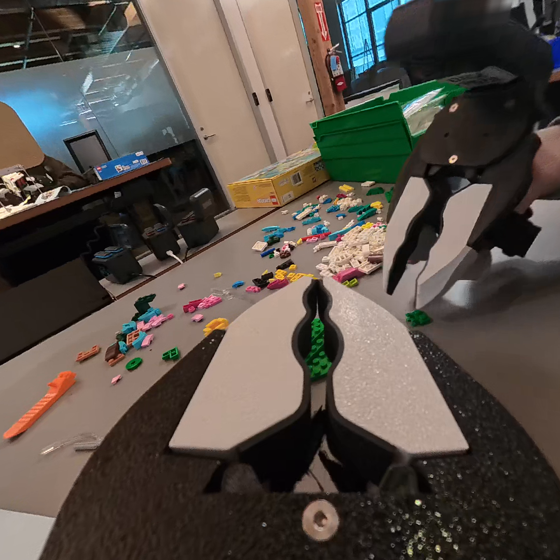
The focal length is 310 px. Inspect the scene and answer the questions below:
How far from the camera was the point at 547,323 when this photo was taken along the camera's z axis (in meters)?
0.187

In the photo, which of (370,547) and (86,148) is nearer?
(370,547)

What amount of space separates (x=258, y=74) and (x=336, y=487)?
5.057 metres

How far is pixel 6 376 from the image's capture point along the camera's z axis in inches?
16.89

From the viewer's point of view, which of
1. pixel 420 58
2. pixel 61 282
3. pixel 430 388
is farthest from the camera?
pixel 61 282

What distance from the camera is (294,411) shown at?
6.9 centimetres

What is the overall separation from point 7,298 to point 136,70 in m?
4.028

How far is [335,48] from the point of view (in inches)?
133.87

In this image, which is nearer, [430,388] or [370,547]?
[370,547]

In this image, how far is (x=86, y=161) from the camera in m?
2.464

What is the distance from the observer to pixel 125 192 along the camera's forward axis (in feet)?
5.613

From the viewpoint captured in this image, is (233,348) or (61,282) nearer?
(233,348)

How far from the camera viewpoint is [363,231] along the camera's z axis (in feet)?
1.349

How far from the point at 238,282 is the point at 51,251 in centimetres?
164.1

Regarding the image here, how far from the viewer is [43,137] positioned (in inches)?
133.71

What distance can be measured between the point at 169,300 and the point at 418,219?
35.2 centimetres

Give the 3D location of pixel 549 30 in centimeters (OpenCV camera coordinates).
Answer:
(199.3, -182.1, 222.0)

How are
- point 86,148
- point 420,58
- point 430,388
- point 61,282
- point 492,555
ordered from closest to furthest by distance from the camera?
point 492,555
point 430,388
point 420,58
point 61,282
point 86,148

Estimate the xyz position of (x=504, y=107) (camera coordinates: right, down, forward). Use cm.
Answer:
(14.5, -11.0, 19.4)

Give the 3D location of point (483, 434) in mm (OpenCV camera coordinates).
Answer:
(44, 33, 59)

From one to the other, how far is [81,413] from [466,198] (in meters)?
0.362

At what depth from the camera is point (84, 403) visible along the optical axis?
1.012 feet
